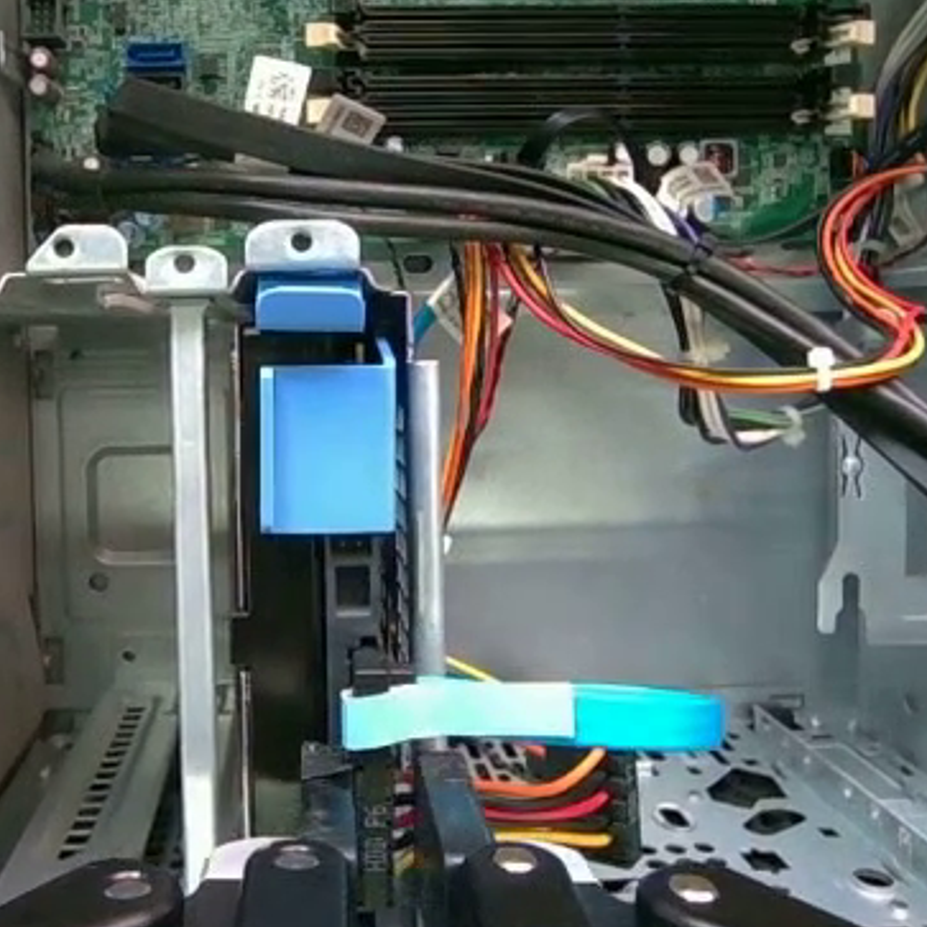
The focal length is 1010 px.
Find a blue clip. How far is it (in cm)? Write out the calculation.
Position in the image: (591, 716)
Endpoints: (343, 713), (721, 713)
Size in the image = 721 − 343 = 378 px
Real size ≈ 6.0 cm
Distance from the camera = focal length × real size ÷ size in the image = 1010 × 6.0 ÷ 378 = 16.0 cm
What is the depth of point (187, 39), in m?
0.29
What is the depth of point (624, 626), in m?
0.32
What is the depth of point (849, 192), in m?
0.27
